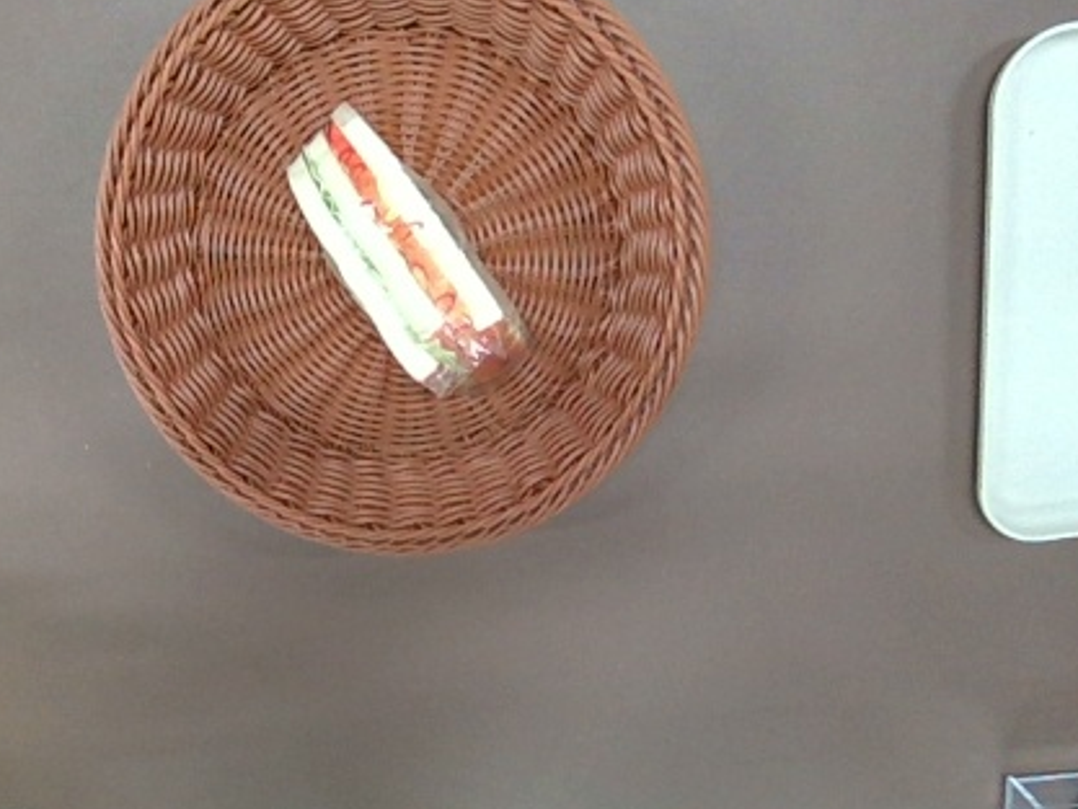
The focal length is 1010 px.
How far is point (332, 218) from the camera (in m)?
0.461
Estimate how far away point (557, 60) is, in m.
0.469
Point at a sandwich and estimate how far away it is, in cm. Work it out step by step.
Pixel: (409, 249)
Endpoints: (344, 286), (446, 215)
Size in pixels = √((446 − 344)² + (286 − 215)²) = 124 px
Actual size ≈ 5.4 cm
Depth = focal length × actual size ÷ size in pixels = 1010 × 5.4 ÷ 124 = 44.0 cm
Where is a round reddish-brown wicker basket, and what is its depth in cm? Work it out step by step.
Pixel: (210, 391)
Endpoints: (96, 237), (709, 237)
Size in pixels = 709 − 96 = 613 px
Actual size ≈ 29.0 cm
Depth = focal length × actual size ÷ size in pixels = 1010 × 29.0 ÷ 613 = 47.8 cm
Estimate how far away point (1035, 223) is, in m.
0.511
